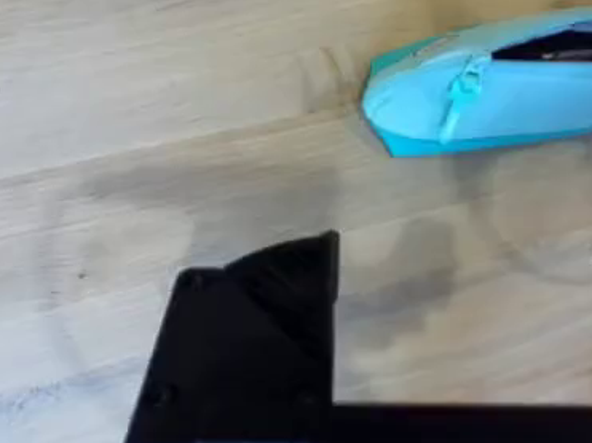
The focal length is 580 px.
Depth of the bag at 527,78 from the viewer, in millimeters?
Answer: It's 345 mm away.
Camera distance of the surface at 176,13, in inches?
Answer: That's 16.2 in.
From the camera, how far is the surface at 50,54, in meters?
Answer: Around 0.401 m.
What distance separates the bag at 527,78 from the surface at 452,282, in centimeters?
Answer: That's roughly 16.7 cm.
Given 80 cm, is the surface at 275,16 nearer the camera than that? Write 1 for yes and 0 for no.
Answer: 1
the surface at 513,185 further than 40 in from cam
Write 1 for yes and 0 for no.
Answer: 0
